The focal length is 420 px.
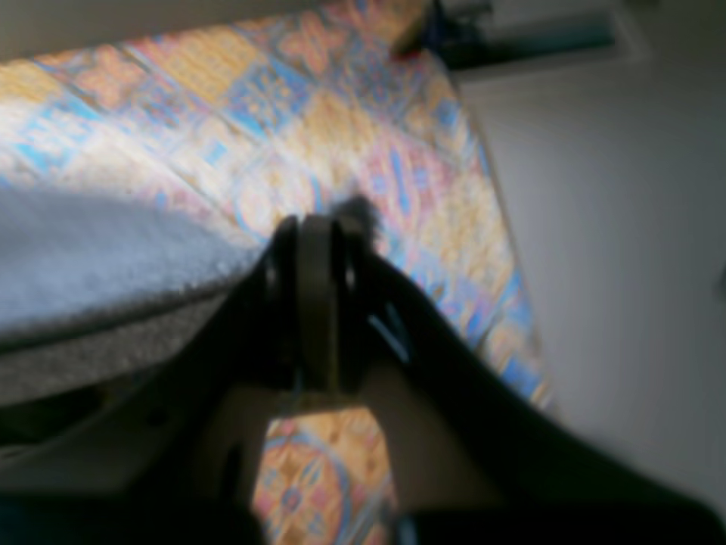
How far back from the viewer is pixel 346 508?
310 millimetres

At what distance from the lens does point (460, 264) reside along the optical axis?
0.401 metres

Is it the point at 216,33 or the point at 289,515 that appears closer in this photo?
the point at 289,515

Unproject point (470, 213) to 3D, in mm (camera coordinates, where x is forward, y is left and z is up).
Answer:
(425, -105, 58)

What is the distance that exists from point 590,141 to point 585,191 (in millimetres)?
69

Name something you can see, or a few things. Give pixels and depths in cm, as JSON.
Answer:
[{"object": "table", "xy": [294, 99], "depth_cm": 45.7}]

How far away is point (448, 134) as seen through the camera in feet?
1.518

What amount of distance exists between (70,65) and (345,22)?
333mm

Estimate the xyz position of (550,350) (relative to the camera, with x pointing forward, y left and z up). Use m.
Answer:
(0.369, -0.158, -0.067)

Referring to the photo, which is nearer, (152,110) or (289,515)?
(289,515)

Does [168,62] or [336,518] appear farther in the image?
[168,62]

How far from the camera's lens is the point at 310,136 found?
0.444m

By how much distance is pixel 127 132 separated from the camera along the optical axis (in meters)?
0.427

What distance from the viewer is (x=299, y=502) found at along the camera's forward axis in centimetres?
31.1

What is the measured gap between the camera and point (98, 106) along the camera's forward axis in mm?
438

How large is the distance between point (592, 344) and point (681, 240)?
0.146 metres

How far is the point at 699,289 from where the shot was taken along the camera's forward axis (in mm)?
399

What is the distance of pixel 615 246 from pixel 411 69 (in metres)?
0.290
